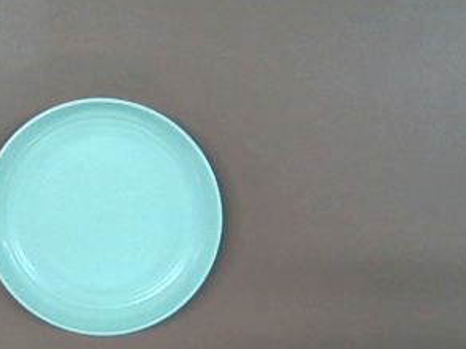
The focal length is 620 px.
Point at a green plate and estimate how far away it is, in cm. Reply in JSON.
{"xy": [103, 219], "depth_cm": 52.5}
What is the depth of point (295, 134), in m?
0.514
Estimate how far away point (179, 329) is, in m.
0.552
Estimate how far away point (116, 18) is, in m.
0.494
